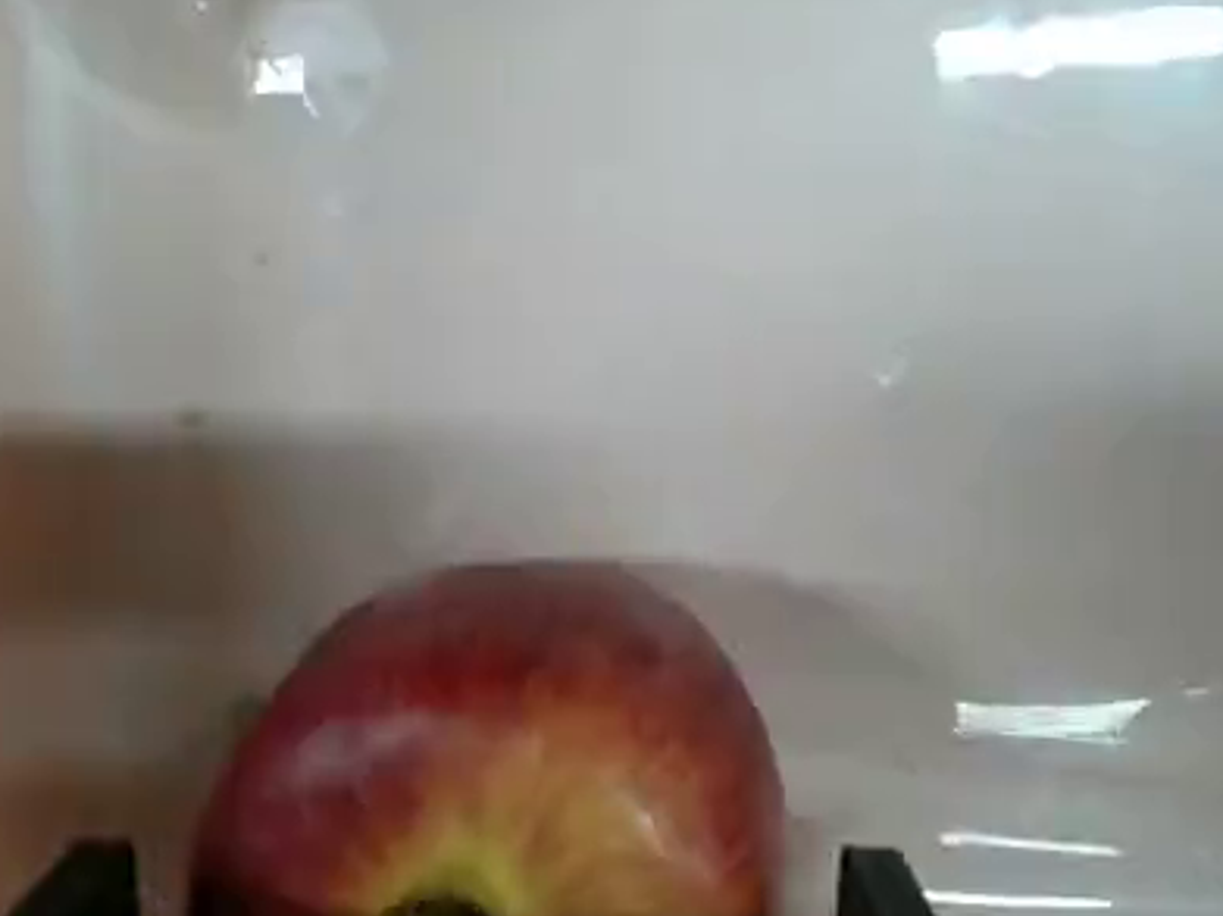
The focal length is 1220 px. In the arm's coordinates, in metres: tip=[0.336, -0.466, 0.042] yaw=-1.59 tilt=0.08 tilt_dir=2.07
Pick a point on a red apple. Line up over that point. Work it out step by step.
Red apple: at (492, 861)
Going straight down, the gripper lands at: (494, 867)
Offset right in the image ≈ 0.003 m
Offset up in the image ≈ 0.012 m
Image right, in the arm's axes = (cos(yaw), sin(yaw)) = (cos(-1.59), sin(-1.59)) = (-0.019, -1.000)
Image up, in the arm's axes = (-sin(yaw), cos(yaw)) = (1.000, -0.019)
Move = offset right · image right + offset up · image up = 0.003 · (-0.019, -1.000) + 0.012 · (1.000, -0.019) = (0.012, -0.003) m
New position = tip + move = (0.336, -0.466) + (0.012, -0.003) = (0.348, -0.469) m
Length of the move = √(0.012² + (-0.003)²) = 0.012 m
Lined up to begin with (within 0.02 m)? 0.012 < 0.02, so yes
